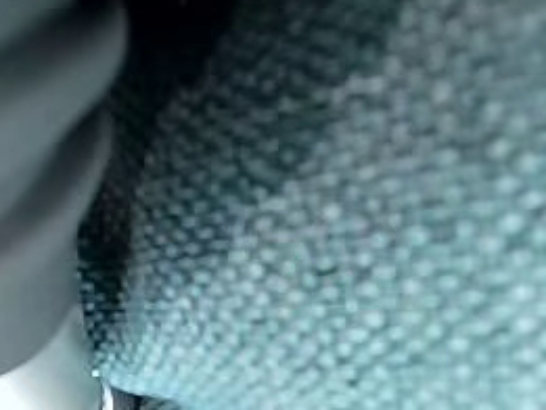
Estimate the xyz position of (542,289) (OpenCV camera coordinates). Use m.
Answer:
(0.026, 0.009, 0.074)

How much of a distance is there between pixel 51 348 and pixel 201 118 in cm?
3.4

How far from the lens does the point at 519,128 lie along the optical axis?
73 millimetres

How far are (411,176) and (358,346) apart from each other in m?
0.019

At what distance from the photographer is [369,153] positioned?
0.073 m

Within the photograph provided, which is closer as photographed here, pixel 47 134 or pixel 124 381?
pixel 47 134

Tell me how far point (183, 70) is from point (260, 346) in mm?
33

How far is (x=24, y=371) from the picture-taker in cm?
7.8

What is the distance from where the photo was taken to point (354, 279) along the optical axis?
2.98 inches

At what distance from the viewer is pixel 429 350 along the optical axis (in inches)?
3.00

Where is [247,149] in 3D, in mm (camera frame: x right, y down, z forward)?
(-3, -6, 76)

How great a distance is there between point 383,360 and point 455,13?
35 millimetres

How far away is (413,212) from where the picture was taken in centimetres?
7.4

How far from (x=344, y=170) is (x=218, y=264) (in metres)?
0.018

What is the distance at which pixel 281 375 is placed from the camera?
8.0 cm

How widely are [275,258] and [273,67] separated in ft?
0.066

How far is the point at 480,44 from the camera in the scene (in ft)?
0.236

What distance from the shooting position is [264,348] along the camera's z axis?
0.261 ft

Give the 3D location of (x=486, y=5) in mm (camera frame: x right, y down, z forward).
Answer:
(18, -17, 71)
